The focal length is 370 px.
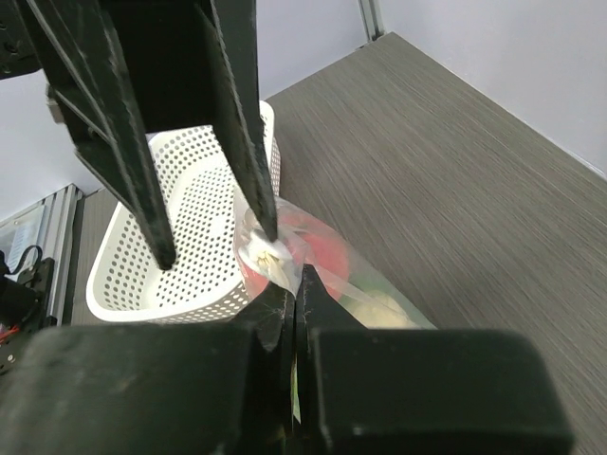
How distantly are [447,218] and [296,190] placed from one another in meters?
0.219

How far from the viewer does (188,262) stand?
0.539 meters

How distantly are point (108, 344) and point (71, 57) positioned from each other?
97mm

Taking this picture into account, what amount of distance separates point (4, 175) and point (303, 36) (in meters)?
0.671

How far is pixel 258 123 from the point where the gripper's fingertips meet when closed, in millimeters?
62

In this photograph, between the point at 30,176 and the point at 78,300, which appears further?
the point at 30,176

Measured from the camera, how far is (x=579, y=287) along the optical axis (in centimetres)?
34.5

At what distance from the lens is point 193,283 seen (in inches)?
20.07

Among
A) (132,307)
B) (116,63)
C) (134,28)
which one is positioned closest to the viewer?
(116,63)

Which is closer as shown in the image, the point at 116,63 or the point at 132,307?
the point at 116,63

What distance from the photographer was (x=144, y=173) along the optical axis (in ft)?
0.326

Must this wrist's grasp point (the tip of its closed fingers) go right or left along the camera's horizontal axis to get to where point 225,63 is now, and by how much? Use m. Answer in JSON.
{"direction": "left", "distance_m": 0.021}

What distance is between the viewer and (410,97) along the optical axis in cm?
58.4

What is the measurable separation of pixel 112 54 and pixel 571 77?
443mm

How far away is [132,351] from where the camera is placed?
1.31 inches

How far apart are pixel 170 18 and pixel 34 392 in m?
0.135

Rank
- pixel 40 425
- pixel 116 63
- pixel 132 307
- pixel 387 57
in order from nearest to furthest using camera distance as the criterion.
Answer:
pixel 40 425
pixel 116 63
pixel 132 307
pixel 387 57

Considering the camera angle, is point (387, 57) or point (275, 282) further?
point (387, 57)

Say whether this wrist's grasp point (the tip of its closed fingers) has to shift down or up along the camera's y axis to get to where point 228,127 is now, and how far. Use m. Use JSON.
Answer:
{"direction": "up", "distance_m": 0.052}

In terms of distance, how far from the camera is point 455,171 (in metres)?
0.472

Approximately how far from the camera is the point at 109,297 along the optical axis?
1.523 feet

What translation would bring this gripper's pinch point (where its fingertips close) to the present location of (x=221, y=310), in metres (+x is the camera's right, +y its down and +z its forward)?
(-0.091, 0.076, 0.268)

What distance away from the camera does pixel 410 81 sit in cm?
60.5

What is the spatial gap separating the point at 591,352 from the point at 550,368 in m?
0.036

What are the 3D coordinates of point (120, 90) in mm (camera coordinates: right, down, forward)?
(-50, -37, 100)

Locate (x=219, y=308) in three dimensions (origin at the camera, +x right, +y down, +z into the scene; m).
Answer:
(-0.094, 0.090, 0.407)

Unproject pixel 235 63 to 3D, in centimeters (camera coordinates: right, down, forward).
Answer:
(-2.1, -5.0, 11.2)
